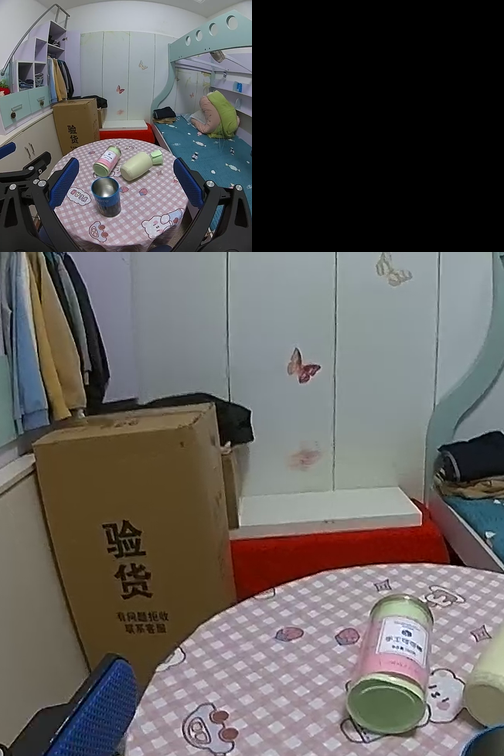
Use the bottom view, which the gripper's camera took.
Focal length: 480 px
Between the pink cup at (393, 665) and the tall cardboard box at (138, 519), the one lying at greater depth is the tall cardboard box.
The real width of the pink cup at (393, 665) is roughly 0.064 metres.
